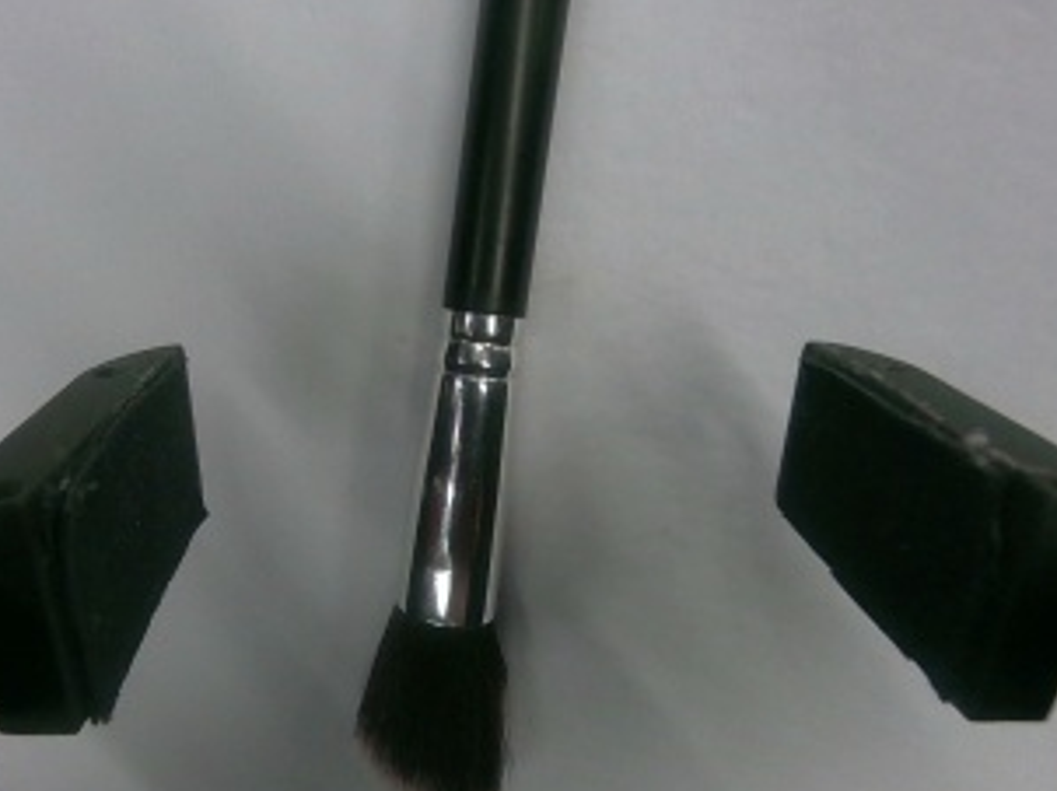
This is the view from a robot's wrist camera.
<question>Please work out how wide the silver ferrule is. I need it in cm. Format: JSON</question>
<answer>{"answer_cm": 1.1}</answer>
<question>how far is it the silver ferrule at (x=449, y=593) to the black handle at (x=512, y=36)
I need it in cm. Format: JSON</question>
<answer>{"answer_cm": 7.6}</answer>
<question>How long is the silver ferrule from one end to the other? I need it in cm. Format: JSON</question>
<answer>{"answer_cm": 4.5}</answer>
